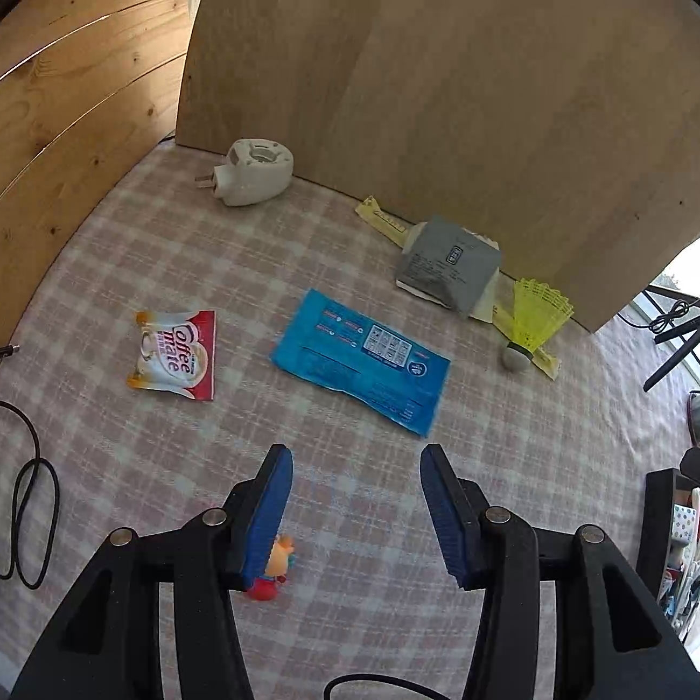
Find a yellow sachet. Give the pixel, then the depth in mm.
(380, 216), 286 mm
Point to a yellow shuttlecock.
(533, 323)
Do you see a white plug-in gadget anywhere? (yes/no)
Yes
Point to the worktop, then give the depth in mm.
(159, 226), 230 mm
